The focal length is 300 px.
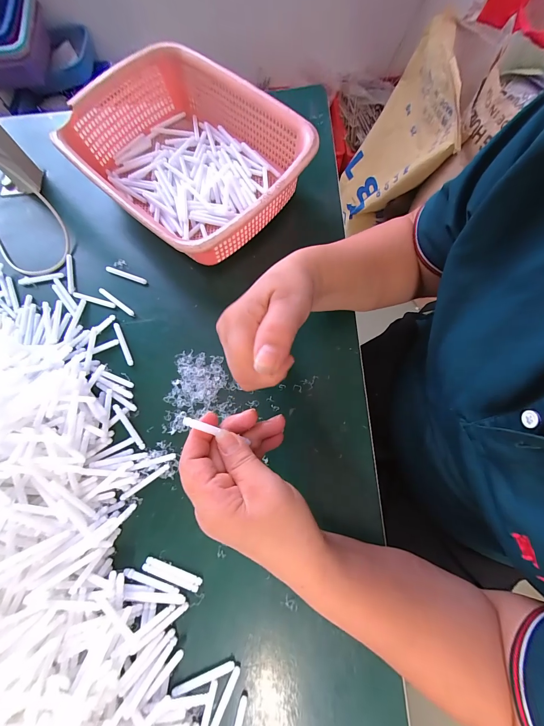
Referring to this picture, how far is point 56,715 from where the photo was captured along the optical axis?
0.776 ft

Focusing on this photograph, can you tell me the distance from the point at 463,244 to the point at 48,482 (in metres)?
0.428

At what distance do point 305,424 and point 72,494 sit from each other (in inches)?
9.70

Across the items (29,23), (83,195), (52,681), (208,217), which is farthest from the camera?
(29,23)

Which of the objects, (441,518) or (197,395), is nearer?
(197,395)

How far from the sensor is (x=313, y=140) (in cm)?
32.9

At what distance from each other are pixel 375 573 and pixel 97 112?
0.589m

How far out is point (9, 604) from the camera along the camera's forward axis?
25.6 cm

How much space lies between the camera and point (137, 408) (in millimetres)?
340

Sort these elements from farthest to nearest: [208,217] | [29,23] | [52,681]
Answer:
[29,23]
[208,217]
[52,681]

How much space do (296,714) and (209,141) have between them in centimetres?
65.0

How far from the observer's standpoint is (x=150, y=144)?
1.389ft

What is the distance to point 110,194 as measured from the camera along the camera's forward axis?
327mm

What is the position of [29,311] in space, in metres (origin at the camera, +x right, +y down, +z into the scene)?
(-0.306, -0.065, 0.373)

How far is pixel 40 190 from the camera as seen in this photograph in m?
0.420

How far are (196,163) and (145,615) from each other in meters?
0.524

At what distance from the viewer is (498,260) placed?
0.208 meters

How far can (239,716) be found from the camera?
0.258 metres

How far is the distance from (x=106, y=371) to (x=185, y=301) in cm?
12.5

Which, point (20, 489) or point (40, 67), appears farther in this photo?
point (40, 67)

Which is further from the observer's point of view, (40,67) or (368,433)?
(40,67)

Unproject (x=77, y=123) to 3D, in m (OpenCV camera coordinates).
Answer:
(-0.243, -0.298, 0.369)

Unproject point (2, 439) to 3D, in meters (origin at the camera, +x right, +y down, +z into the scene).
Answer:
(-0.267, 0.076, 0.293)
